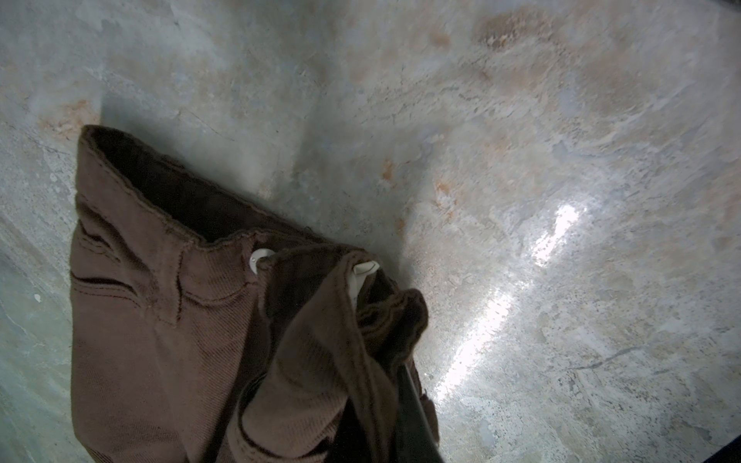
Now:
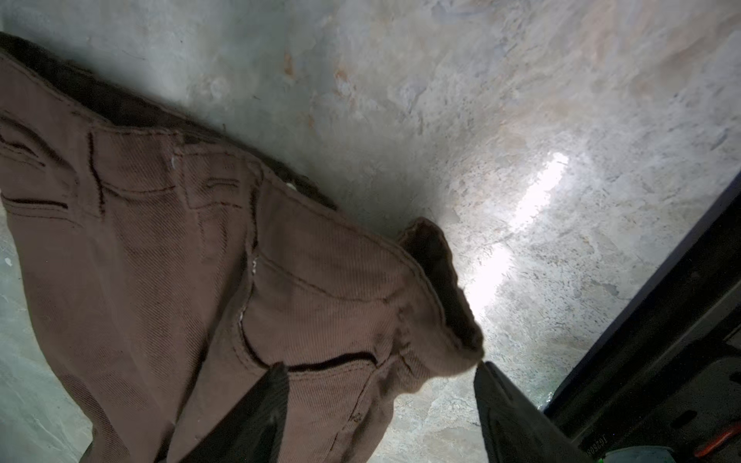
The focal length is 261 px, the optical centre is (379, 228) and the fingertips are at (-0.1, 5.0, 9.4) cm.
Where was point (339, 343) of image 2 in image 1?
out of view
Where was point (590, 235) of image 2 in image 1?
[688, 378]
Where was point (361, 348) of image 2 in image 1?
out of view
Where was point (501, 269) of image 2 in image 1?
[583, 394]
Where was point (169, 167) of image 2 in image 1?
[246, 265]
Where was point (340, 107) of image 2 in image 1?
[436, 217]
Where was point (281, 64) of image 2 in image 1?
[380, 168]
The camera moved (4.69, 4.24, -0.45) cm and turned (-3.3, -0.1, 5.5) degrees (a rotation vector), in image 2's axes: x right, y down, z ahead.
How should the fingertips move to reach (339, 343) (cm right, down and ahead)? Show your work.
Match in image 1: out of view, so can't triangulate
Depth by eye ≈ 13.1 cm
Right of the camera ≈ -2.0 cm
Down from the camera ≈ 5.5 cm
Offset = (right, down, depth) − fingertips = (-2.0, 5.5, 13.1) − (-0.1, 5.0, 9.4) = (-1.9, 0.5, 3.7) cm
Between the fingers? no
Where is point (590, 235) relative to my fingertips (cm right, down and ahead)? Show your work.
Match in image 1: (688, 378)
Lens distortion: small
With the camera's turn undone = (688, 378) rotated by (3.3, 0.1, -5.5) degrees = (693, 330)
Shift in x = 693 − 590 = 103 px
Pixels from centre = 693 − 379 = 314 px
Depth = (focal length × move right − pixels from centre × move ahead) / shift = (261 × 4.69 − 314 × (-0.45)) / 103 = (1224.09 − (-141.3)) / 103 = 1365.39 / 103 = 13.3 cm
Right of the camera = (x − centre x) × depth / focal length = (590 − 379) × 13.3 / 261 = 10.8 cm
Down from the camera = (y − centre y) × depth / focal length = (235 − 228) × 13.3 / 261 = 0.4 cm
Offset = (right, down, depth) − fingertips = (10.8, 0.4, 13.3) − (-0.1, 5.0, 9.4) = (10.9, -4.6, 3.9) cm
Between the fingers? no
